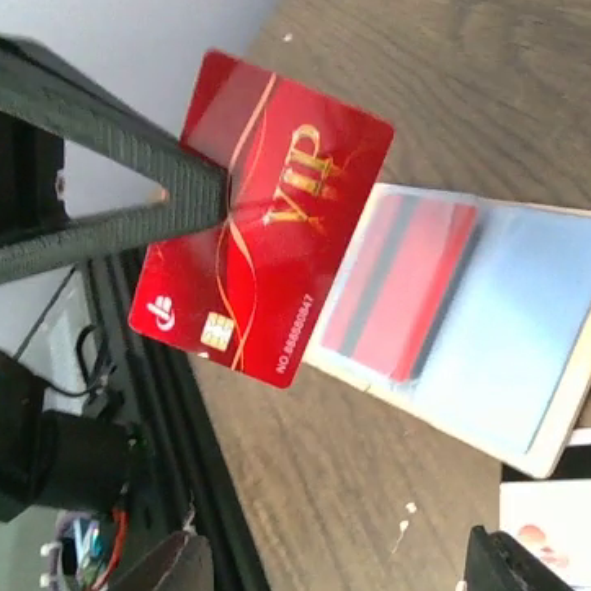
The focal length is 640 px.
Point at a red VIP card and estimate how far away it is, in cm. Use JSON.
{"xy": [235, 291], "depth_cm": 18.0}
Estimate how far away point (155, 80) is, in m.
0.585
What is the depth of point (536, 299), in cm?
25.4
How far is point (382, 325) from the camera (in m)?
0.302
